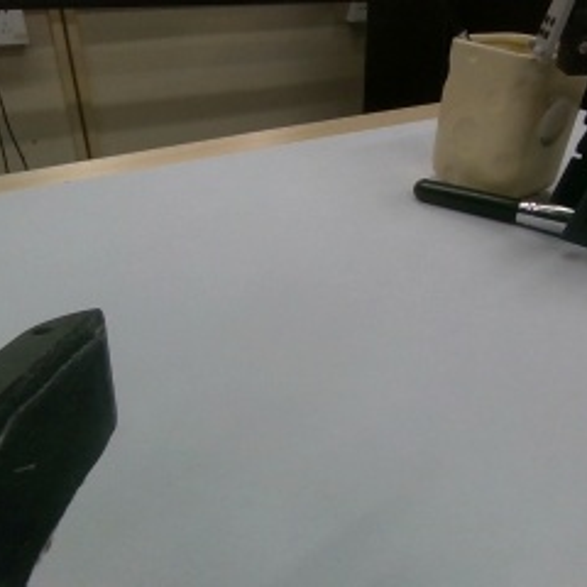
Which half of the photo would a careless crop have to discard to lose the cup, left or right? Right.
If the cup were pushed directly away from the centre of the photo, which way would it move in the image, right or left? Right.
